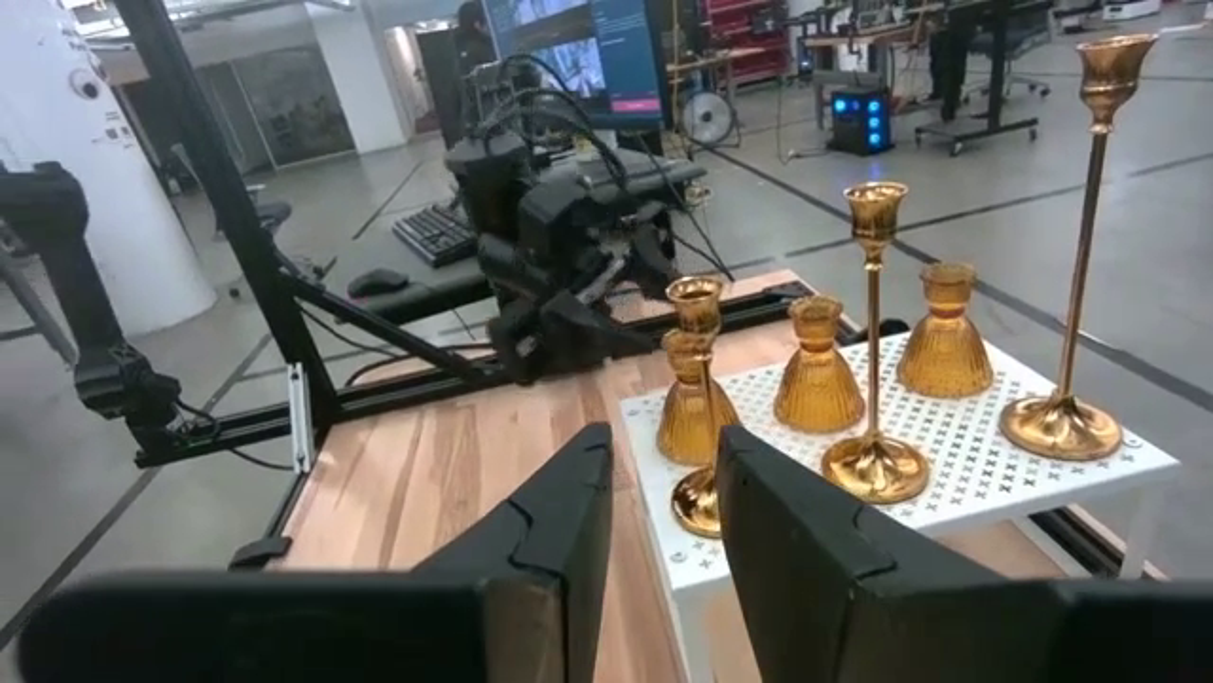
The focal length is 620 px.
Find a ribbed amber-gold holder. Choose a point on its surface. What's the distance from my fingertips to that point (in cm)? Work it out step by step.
Where the fingertips would meet: at (669, 450), depth: about 10.9 cm
Ribbed amber-gold holder: at (819, 401), depth: about 46.4 cm
Forward = object depth - fingertip depth = 46.4 - 10.9 = 35.5 cm
Right of the fingertips: about 14.8 cm
Down from the fingertips: about 2.4 cm
Total distance = sqrt(forward^2 + right^2 + down^2) = sqrt(35.5^2 + 14.8^2 + 2.4^2) = 38.5 cm
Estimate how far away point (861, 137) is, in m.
4.89
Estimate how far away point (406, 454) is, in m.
0.80
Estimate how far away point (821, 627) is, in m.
0.06
